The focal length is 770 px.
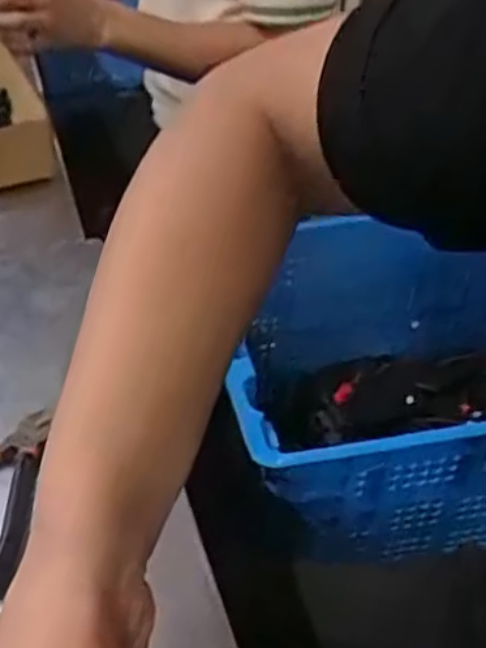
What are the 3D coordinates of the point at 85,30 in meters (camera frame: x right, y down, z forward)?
(-0.189, -0.341, 0.964)

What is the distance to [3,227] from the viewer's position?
2.274ft

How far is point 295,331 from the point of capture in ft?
3.449

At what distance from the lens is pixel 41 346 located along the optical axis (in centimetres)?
53.9

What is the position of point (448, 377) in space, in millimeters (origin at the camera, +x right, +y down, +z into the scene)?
(298, 83, 1180)

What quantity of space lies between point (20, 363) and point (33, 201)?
243 mm

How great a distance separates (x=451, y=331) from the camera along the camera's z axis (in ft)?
3.625

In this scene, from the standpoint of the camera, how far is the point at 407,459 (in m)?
0.745

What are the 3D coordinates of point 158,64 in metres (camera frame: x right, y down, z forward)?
(-0.108, -0.313, 1.010)

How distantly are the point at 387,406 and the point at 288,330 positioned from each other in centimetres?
16.5

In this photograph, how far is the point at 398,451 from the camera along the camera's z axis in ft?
2.406

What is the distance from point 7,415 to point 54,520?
213mm

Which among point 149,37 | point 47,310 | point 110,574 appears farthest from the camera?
point 149,37

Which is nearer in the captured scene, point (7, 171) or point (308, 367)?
point (7, 171)

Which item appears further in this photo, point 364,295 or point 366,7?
point 364,295

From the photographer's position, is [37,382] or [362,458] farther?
[362,458]

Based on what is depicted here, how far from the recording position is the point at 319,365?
1108mm

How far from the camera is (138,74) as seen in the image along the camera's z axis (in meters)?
1.118

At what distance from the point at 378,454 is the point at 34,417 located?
14.43 inches

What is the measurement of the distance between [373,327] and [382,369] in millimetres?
84

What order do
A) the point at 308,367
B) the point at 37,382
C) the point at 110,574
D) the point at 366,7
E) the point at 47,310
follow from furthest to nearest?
the point at 308,367 → the point at 47,310 → the point at 37,382 → the point at 366,7 → the point at 110,574

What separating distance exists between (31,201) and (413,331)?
1.866 ft

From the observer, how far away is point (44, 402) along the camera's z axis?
49.1cm
